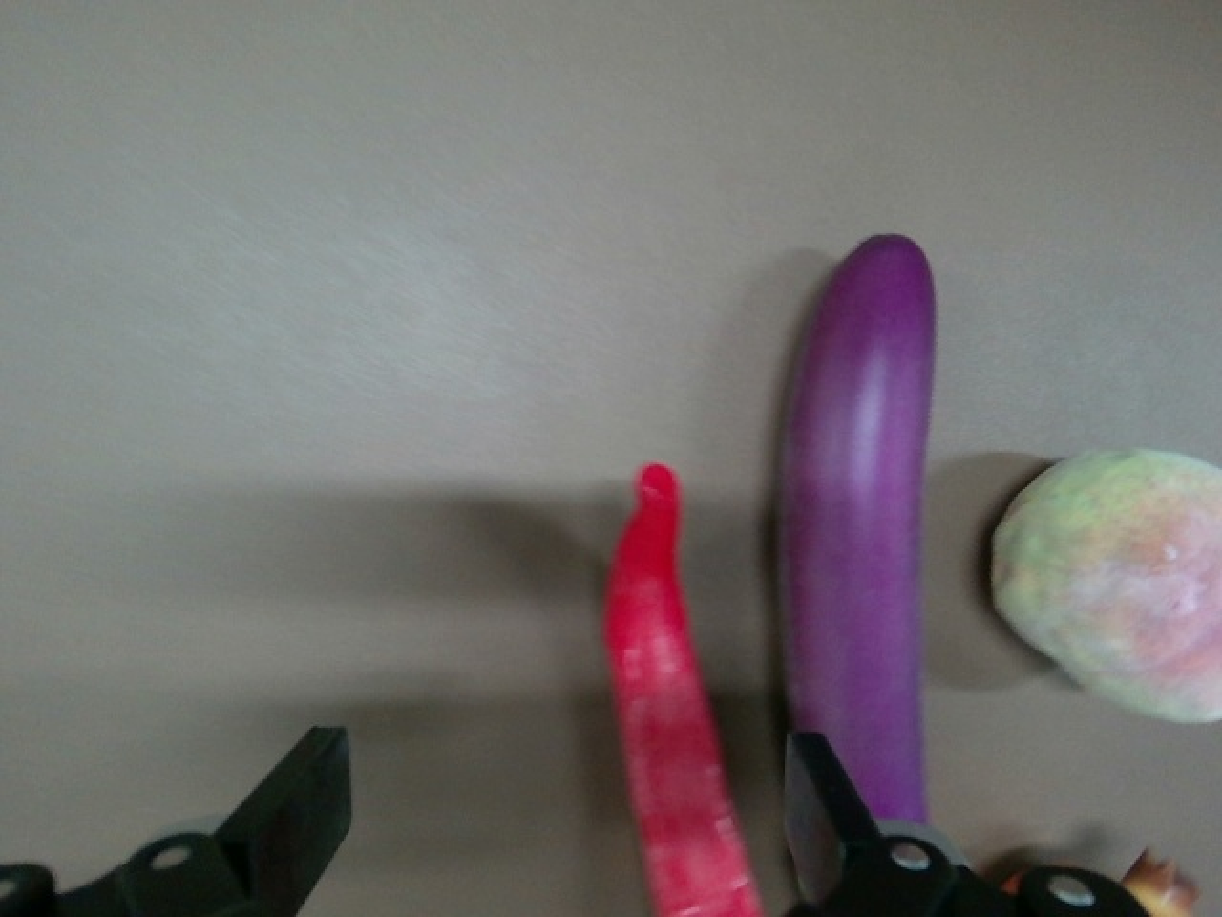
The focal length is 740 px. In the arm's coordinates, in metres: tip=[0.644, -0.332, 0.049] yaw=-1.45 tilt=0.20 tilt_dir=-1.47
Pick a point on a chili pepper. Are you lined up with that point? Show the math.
Chili pepper: pixel (697, 868)
Spot straight below the gripper: (545, 662)
Gap right in the picture ≈ 0.039 m
Gap up in the picture ≈ -0.054 m
Picture right, in the arm's axes = (cos(yaw), sin(yaw)) = (cos(-1.45), sin(-1.45)) = (0.121, -0.993)
Picture up, in the arm's axes = (-sin(yaw), cos(yaw)) = (0.993, 0.121)
Move = gap right · picture right + gap up · picture up = 0.039 · (0.121, -0.993) + (-0.054) · (0.993, 0.121) = (-0.049, -0.045) m
Goal = tip + move = (0.644, -0.332) + (-0.049, -0.045) = (0.595, -0.377) m
Length of the move = √((-0.049)² + (-0.045)²) = 0.067 m
Lined up (within 0.02 m)? 0.067 ≥ 0.02, so no
